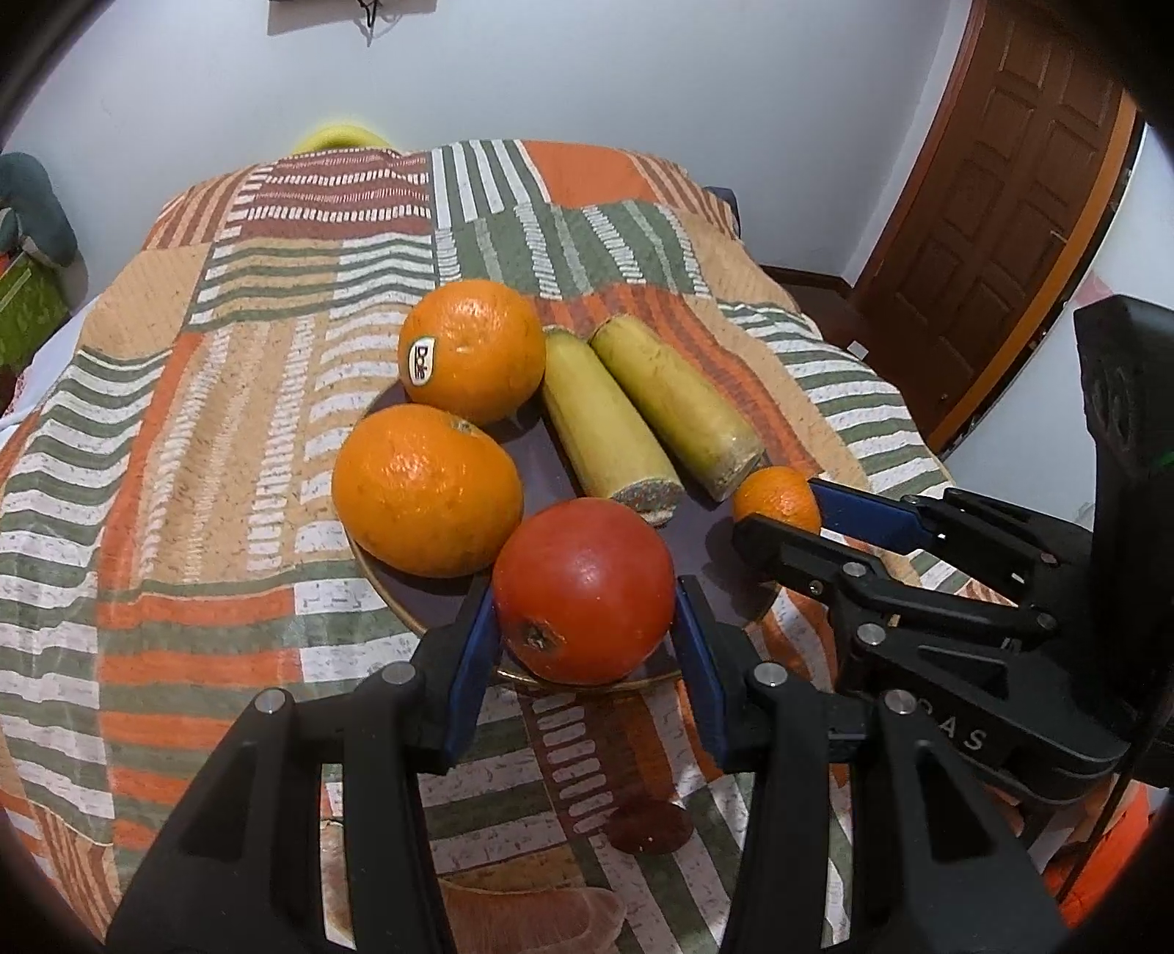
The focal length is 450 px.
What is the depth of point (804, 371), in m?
0.293
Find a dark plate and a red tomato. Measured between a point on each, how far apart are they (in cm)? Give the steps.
Dark plate: at (695, 534), depth ~ 19.2 cm
Red tomato: at (585, 574), depth ~ 9.8 cm
Gap in the image plane ~ 4.8 cm
Depth gap = 19.2 - 9.8 = 9.4 cm
Distance = sqrt(gap in the image plane**2 + depth gap**2) = sqrt(4.8**2 + 9.4**2) = 10.6 cm
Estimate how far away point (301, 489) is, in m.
0.164
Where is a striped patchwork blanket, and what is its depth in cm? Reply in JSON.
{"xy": [234, 601], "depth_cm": 12.8}
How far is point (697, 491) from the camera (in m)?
0.207
